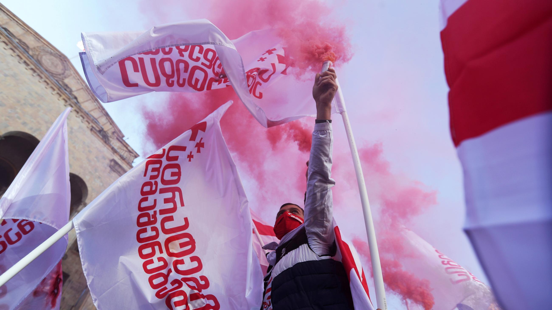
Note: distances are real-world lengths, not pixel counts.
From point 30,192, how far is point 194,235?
2937 mm

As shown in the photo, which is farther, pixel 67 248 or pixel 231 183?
pixel 67 248

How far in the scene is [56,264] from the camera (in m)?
3.99

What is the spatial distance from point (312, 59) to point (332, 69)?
4.85 feet

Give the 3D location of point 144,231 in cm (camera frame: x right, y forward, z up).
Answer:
(-156, 299, -90)

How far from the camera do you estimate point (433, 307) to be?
16.2 ft

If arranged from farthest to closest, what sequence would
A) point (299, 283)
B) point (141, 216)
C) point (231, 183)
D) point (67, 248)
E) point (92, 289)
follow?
point (67, 248) → point (231, 183) → point (141, 216) → point (92, 289) → point (299, 283)

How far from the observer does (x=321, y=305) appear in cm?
203

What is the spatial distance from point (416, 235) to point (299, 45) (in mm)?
4886

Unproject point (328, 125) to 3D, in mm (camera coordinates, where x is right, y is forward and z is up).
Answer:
(515, 2473, 291)

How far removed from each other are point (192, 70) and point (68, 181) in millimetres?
3074

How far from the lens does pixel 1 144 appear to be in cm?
800

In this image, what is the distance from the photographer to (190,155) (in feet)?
11.8

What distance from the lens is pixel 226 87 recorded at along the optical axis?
25.3 feet

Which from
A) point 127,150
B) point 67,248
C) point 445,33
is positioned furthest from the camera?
point 127,150

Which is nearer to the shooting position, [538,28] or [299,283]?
[538,28]

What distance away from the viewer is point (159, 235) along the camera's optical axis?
119 inches

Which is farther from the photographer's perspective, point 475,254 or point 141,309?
point 141,309

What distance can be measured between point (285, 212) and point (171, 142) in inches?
76.5

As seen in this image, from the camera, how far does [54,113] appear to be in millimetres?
9289

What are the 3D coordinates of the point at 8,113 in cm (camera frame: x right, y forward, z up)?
(-825, 779, 128)

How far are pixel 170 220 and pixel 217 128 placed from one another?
1.49 meters

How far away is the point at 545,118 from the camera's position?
679 millimetres
